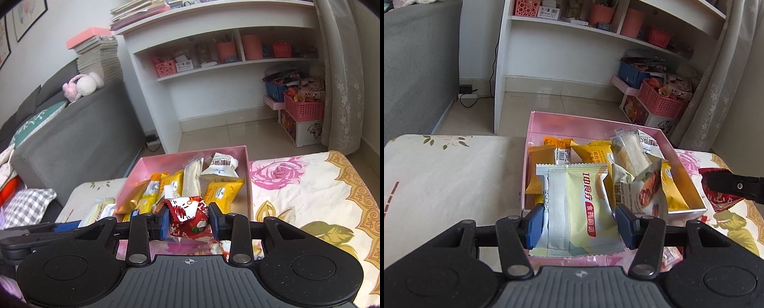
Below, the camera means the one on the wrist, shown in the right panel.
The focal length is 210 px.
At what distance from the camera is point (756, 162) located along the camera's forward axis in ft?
2.314

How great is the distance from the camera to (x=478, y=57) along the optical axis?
36.42 inches

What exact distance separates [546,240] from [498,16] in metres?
1.049

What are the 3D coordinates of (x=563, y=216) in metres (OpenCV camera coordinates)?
(-0.007, 0.043, 0.143)

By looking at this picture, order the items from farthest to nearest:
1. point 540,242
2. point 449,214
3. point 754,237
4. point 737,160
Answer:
point 737,160, point 754,237, point 449,214, point 540,242

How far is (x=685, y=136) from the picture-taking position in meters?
0.895

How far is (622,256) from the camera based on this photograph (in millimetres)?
233

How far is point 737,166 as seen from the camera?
81.9 cm

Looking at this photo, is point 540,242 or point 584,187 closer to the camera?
point 540,242

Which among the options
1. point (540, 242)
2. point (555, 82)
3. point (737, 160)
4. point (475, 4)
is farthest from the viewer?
point (555, 82)

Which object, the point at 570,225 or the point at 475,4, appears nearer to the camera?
the point at 570,225

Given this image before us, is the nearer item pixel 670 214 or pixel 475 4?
pixel 670 214

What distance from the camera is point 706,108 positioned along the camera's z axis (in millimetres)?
766

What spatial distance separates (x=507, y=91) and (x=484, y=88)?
5.94 inches

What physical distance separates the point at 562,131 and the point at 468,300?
1.125ft

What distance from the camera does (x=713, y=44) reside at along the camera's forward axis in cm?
79.9

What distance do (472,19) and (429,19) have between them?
0.410 metres

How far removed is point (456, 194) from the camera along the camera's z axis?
24.3 centimetres

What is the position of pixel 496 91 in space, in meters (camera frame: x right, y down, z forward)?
(-0.287, -0.230, 0.724)

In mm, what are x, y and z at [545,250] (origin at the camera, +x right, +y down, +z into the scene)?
(-18, 62, 125)

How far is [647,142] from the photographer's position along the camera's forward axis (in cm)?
34.9

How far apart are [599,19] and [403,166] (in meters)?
0.970
